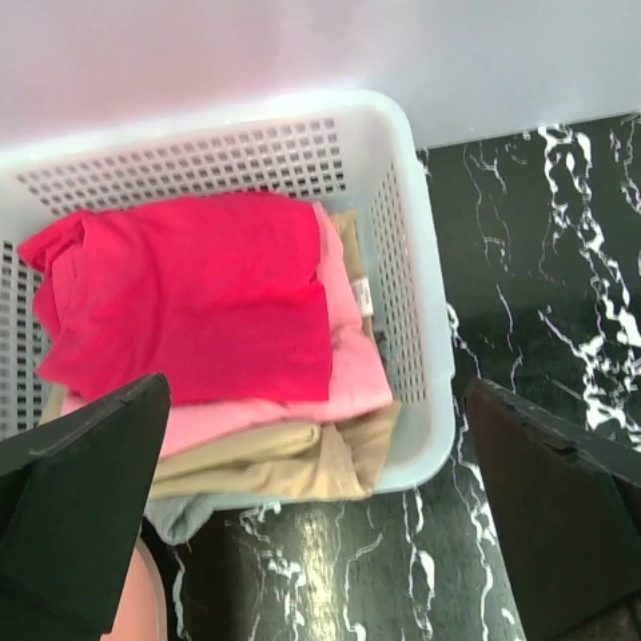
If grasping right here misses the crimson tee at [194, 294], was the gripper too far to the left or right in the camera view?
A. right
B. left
A.
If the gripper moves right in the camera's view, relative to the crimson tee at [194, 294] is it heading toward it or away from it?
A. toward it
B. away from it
B.
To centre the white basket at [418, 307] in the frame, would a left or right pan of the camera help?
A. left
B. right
B.
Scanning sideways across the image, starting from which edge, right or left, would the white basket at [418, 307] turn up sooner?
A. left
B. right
B.
